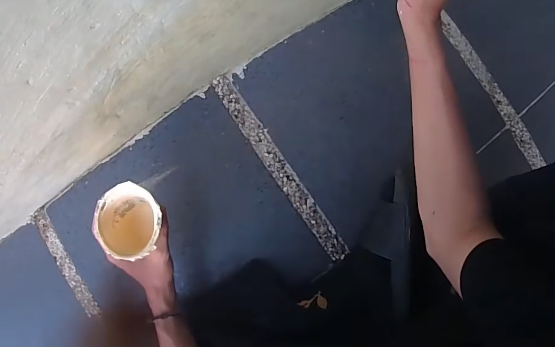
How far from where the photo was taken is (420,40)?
0.34 metres

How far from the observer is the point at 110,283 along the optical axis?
24.06 inches

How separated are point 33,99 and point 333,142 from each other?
0.47 m

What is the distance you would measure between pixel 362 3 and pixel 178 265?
1.907ft

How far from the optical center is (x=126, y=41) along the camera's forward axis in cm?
38.2

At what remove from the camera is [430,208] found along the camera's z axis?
0.39 m

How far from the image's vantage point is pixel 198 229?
0.61 meters

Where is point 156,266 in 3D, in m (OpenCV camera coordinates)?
(-0.152, 0.118, 0.448)

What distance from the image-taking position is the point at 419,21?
0.33m

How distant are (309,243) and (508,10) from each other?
0.64 m

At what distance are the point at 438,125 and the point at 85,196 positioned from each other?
580 mm

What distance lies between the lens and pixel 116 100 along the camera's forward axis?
1.586 ft

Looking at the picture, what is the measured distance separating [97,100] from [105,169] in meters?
0.20

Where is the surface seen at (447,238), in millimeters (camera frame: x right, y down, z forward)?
(181, 73, 373)

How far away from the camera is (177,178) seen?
61.9 cm

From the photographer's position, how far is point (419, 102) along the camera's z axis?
1.236 ft

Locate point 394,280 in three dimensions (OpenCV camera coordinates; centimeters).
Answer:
(17.3, 16.3, 53.1)
